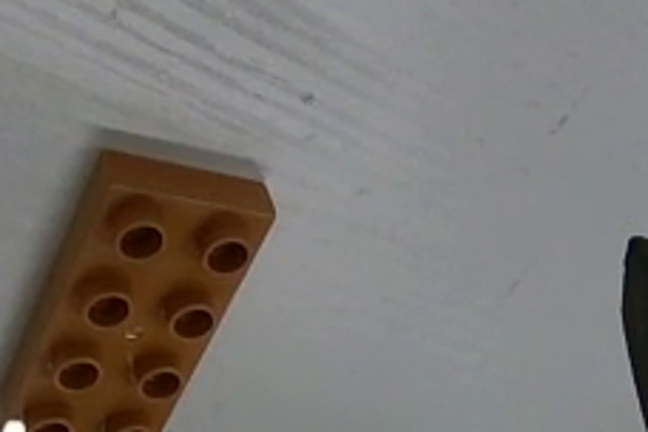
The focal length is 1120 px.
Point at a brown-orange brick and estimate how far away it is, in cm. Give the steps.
Position in the image: (137, 302)
Endpoints: (46, 271), (212, 339)
Apparent span = sqrt((212 - 46)^2 + (339 - 271)^2) = 179 px
Real span ≈ 3.2 cm
Depth = focal length * real span / apparent span = 1120 * 3.2 / 179 = 20.0 cm
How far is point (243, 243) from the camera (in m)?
0.193
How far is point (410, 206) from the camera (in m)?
0.217
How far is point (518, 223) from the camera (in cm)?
22.8
